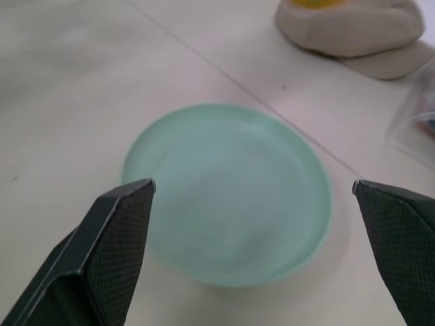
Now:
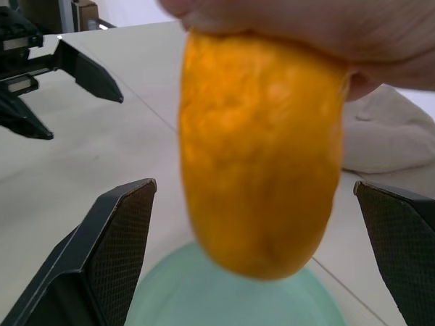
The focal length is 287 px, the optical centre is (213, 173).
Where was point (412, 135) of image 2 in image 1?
[392, 18]
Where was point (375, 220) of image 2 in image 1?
on the gripper
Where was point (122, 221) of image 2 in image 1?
on the gripper
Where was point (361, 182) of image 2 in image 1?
on the gripper
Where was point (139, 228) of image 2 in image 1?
on the gripper
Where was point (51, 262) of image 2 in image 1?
on the gripper
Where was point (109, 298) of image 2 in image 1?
on the gripper
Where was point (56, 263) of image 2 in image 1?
on the gripper
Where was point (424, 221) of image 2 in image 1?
on the gripper
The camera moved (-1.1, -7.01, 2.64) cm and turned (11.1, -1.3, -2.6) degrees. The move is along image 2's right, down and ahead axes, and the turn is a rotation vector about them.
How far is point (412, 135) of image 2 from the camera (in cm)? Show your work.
In image 1: (392, 18)
Lens distortion: small
With the camera's turn undone = (392, 18) rotated by (-11.1, 1.3, 2.6) degrees = (392, 90)
Parallax in y = 90 − 135 = -45 px
Pixels from centre = 90 − 173 = -83 px
Depth = (focal length × move down − pixels from centre × move ahead) / parallax = (287 × (-7.01) − (-83) × 2.64) / (-45) = (-2011.87 − (-219.12)) / (-45) = -1792.75 / (-45) = 39.8 cm
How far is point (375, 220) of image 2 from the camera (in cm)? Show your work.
In image 1: it moves with the camera, so can't triangulate
Depth ≈ 8.9 cm
